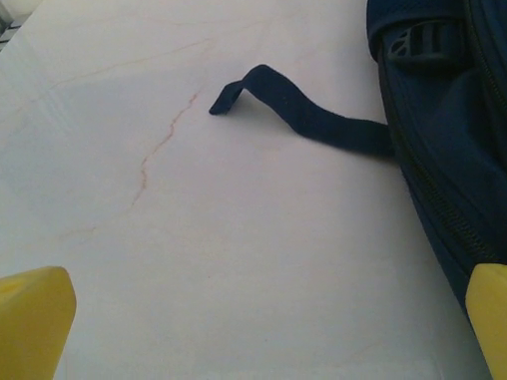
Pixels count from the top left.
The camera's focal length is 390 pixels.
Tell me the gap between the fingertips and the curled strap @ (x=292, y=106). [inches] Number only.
6

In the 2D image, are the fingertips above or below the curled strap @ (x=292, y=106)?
below

